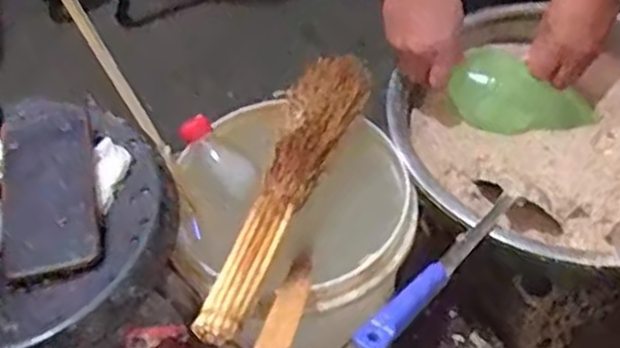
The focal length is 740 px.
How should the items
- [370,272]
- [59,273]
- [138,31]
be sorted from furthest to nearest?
[138,31], [370,272], [59,273]

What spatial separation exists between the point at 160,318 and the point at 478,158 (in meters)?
0.545

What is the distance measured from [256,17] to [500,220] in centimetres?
98.5

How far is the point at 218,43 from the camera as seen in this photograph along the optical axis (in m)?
1.598

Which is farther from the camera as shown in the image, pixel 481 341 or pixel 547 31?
pixel 481 341

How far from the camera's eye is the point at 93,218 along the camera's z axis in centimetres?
62.9

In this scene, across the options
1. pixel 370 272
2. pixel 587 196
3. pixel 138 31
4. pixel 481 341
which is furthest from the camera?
pixel 138 31

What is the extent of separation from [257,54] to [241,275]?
1045 millimetres

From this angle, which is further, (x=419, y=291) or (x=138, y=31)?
(x=138, y=31)

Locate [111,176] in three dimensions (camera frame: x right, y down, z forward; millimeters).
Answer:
(-176, 2, 664)

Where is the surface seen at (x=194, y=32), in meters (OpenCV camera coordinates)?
(-0.246, -0.303, 1.565)

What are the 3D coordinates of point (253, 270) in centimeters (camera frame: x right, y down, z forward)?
(-5.0, 8.5, 65.8)

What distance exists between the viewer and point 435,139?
85.1 centimetres

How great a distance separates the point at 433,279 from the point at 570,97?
0.400 metres

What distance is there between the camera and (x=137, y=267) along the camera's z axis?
0.607 metres

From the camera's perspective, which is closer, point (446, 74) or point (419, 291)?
point (419, 291)

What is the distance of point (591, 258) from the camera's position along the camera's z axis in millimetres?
691

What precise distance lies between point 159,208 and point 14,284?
12.7 centimetres

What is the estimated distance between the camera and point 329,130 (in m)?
0.756

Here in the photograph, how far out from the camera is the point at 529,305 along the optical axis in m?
0.829

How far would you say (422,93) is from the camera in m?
0.870

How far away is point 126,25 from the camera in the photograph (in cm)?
148.6

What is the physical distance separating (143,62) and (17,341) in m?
1.039
